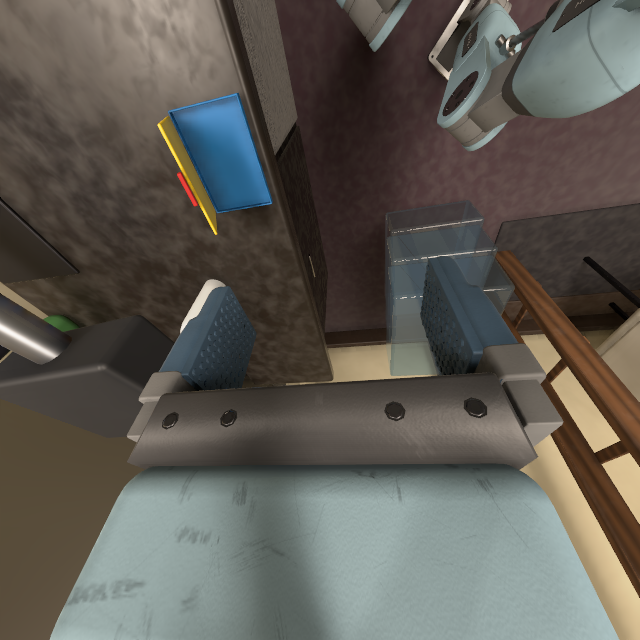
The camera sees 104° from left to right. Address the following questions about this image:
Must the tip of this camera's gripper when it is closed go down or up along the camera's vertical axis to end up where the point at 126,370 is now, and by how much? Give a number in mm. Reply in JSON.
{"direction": "down", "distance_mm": 45}

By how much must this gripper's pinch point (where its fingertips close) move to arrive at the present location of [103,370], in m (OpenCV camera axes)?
(-0.144, 0.042, 0.030)

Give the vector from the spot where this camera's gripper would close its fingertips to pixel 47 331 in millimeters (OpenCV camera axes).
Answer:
(-201, 18, 48)

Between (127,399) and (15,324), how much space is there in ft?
0.273

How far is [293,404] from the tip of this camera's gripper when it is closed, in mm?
74

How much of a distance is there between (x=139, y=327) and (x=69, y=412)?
11.9 centimetres

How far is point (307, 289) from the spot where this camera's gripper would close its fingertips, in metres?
0.609

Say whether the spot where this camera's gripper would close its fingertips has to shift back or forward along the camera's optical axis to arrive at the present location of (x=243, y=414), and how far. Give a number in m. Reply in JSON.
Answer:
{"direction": "back", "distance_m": 0.064}

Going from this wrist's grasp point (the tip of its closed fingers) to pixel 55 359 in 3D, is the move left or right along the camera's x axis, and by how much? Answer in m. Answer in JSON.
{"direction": "left", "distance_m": 0.197}

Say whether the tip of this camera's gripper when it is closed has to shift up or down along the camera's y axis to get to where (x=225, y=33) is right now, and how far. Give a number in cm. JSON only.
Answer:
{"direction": "up", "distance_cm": 41.3}

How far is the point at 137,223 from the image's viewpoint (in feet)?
1.962

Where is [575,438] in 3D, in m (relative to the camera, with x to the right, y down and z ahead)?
(1.072, 0.497, 1.044)

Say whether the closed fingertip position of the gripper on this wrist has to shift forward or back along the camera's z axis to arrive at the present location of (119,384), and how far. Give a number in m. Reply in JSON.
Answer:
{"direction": "forward", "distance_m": 0.042}

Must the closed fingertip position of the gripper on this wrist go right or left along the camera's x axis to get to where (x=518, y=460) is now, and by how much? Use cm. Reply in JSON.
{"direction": "right", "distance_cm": 3.5}

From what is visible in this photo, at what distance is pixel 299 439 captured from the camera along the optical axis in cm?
5.9

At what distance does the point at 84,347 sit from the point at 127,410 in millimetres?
63

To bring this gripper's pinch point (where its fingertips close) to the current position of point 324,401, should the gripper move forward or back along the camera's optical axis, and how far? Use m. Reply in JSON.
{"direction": "back", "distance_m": 0.066}

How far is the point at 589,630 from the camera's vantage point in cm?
3.4

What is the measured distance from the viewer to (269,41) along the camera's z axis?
677 millimetres

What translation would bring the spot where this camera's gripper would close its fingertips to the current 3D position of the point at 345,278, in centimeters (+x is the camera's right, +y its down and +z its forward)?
(16.7, -26.9, 153.8)
